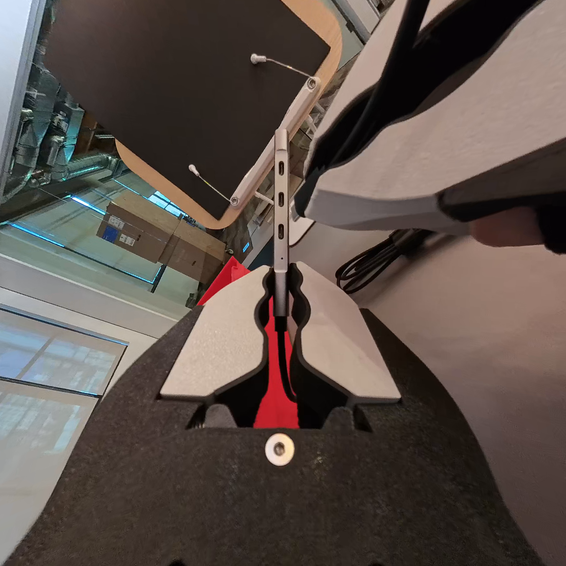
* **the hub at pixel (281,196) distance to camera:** 5 in.
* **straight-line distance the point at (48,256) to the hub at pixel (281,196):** 153 in.
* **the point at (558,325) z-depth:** 5 in.
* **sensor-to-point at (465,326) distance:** 7 in.
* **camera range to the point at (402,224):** 3 in.
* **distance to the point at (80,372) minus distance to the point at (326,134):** 97 in.
